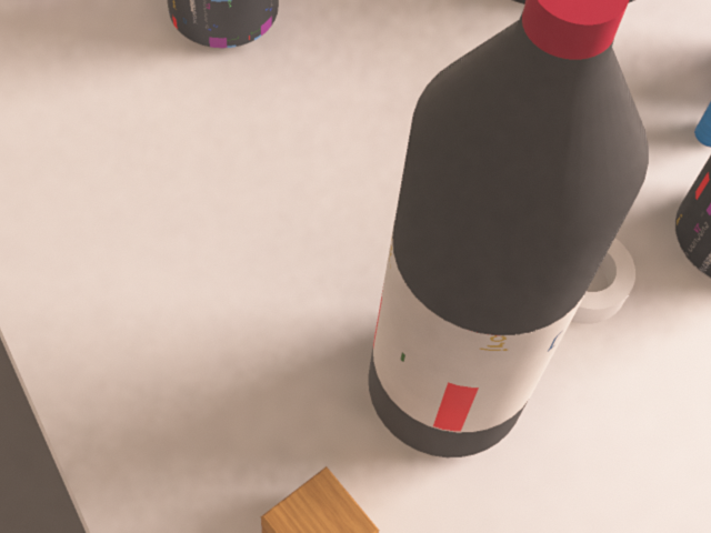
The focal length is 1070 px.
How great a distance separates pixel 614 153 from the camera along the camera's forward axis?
368mm

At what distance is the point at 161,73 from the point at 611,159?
1.313 feet

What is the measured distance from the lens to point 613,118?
1.182ft

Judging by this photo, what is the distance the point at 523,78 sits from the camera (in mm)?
347

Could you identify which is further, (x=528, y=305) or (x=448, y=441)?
(x=448, y=441)

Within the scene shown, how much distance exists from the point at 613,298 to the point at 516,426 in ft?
0.307

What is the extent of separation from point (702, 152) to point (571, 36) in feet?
1.290

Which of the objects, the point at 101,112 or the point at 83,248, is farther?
the point at 101,112

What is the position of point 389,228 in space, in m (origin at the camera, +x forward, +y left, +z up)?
(0.647, -0.020, 0.023)

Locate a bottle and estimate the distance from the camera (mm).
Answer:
(502, 222), 374 mm

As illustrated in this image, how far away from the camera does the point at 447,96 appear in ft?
1.243

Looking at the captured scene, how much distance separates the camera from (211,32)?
68.7cm

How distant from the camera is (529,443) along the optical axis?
0.586 meters

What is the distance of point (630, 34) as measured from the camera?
73.2cm

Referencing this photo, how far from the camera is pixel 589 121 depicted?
0.353 m

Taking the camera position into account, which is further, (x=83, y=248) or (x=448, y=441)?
(x=83, y=248)

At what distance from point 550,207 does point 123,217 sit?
34.1cm

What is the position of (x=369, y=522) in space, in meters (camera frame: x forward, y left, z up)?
(0.518, -0.007, -0.124)
